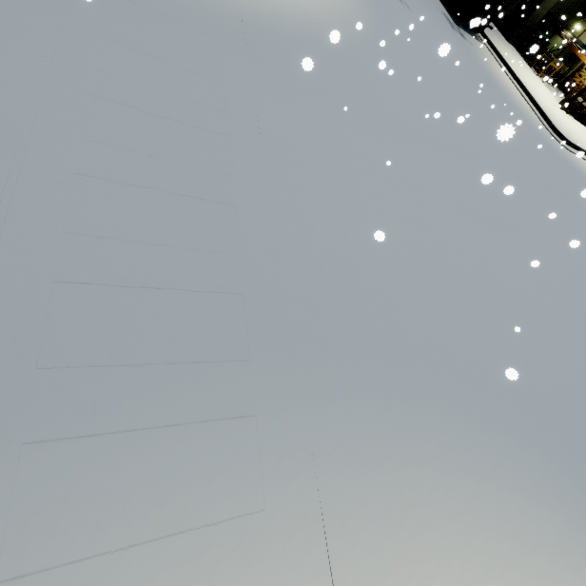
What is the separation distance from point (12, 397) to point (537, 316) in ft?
29.1

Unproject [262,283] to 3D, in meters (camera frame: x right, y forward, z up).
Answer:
(-0.40, 3.91, 0.11)

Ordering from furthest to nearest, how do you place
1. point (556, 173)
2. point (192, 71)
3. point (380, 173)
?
point (556, 173) → point (380, 173) → point (192, 71)

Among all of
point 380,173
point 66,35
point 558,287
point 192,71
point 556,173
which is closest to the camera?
point 66,35

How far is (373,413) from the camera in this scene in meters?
3.77

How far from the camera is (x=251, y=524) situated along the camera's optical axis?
8.83ft

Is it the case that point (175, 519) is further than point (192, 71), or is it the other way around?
point (192, 71)

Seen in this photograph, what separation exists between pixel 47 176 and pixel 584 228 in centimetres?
1580

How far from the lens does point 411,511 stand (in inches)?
134

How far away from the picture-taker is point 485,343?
18.0ft

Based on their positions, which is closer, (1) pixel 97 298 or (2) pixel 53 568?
(2) pixel 53 568

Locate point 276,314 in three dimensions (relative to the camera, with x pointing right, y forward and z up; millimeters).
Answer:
(-212, 3788, -271)

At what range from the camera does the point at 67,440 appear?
239cm

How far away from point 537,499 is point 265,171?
6295 mm

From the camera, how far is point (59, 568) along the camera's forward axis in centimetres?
207

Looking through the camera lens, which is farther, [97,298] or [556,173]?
[556,173]

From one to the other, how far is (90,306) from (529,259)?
962 centimetres

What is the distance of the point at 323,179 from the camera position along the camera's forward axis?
219 inches

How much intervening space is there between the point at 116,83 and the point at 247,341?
416cm

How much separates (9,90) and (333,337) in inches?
192

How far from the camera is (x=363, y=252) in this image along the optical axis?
512 centimetres

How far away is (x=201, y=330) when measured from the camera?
3273 mm

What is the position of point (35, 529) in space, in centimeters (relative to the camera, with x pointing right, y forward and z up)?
(-182, 210, -167)
